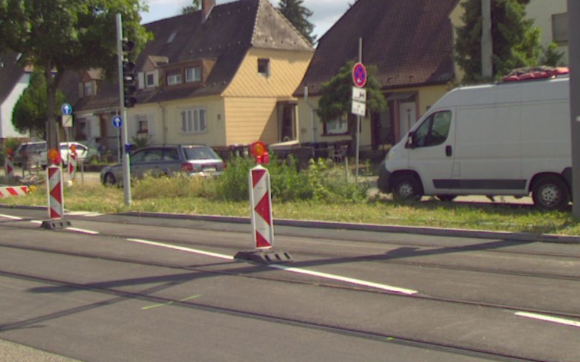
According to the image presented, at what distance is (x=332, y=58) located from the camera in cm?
3623

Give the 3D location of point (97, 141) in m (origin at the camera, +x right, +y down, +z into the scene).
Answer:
(-13.02, -2.58, 49.11)

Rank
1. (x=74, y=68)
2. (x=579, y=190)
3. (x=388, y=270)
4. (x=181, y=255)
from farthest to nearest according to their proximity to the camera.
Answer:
(x=74, y=68), (x=579, y=190), (x=181, y=255), (x=388, y=270)

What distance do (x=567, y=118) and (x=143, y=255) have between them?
793 centimetres

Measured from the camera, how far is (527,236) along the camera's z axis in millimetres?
10828

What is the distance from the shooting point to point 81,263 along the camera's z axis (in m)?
10.6

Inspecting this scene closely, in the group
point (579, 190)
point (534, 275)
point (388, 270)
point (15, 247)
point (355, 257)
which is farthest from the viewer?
point (579, 190)

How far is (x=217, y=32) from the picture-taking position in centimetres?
4497

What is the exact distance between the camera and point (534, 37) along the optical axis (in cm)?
2505

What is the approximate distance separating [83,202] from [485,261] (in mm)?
14425

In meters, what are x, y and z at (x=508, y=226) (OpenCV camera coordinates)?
(3.36, 0.68, 11.60)

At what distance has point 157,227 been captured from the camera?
14877 millimetres

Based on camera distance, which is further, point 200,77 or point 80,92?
point 80,92

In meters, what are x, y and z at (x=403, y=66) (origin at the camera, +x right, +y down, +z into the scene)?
(4.99, -5.00, 32.91)

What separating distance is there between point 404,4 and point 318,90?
5.80 meters

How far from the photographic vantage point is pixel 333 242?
38.9 ft

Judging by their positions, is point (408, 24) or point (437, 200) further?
point (408, 24)

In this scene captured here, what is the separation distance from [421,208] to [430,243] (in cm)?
367

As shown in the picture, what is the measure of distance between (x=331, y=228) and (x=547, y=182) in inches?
167

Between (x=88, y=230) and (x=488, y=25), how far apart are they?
13999 mm

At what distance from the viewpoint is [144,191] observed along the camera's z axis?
19.0m

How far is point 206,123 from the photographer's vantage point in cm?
4074

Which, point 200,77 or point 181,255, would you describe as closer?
point 181,255
